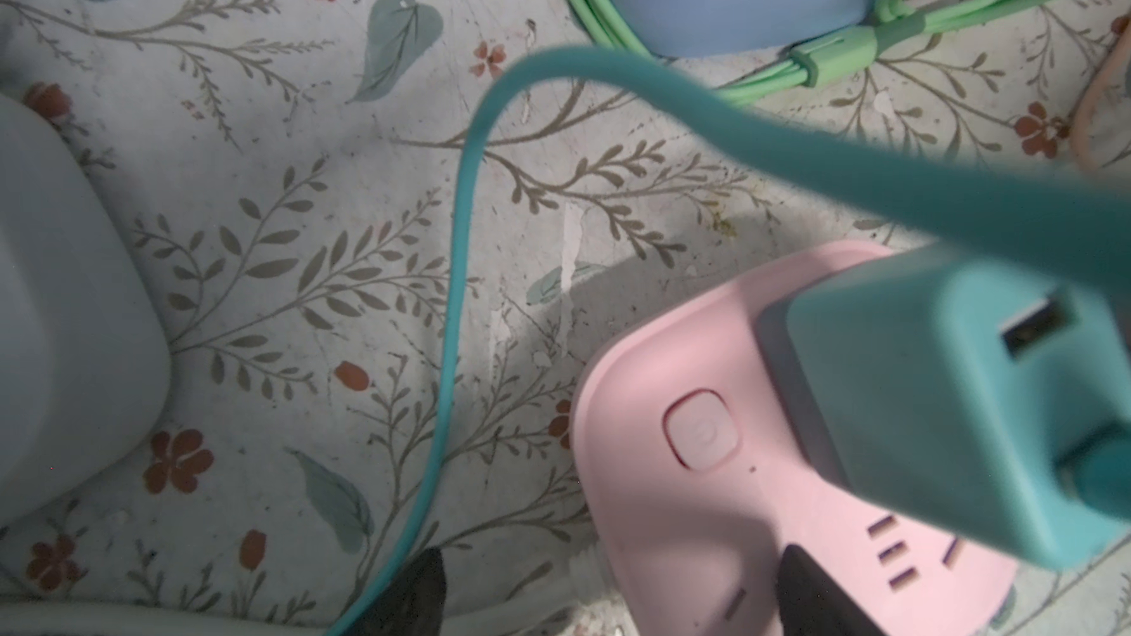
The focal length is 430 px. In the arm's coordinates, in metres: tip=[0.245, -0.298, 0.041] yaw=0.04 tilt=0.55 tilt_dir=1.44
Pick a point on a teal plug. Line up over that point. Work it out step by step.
Teal plug: at (961, 374)
Going straight down, the gripper lands at: (605, 576)
Error right in the picture: about 0.041 m
Error up in the picture: about 0.042 m
Picture right, in the arm's axes = (cos(yaw), sin(yaw)) = (cos(0.04), sin(0.04)) = (0.999, 0.040)
Picture up, in the arm's axes = (-sin(yaw), cos(yaw)) = (-0.040, 0.999)
Move = error right * picture right + error up * picture up = 0.041 * (0.999, 0.040) + 0.042 * (-0.040, 0.999) = (0.039, 0.044) m
New position = tip + move = (0.245, -0.298) + (0.039, 0.044) = (0.284, -0.254) m
Distance to move = sqrt(0.039^2 + 0.044^2) = 0.059 m
Already lined up (within 0.02 m)? 0.059 >= 0.02, so no
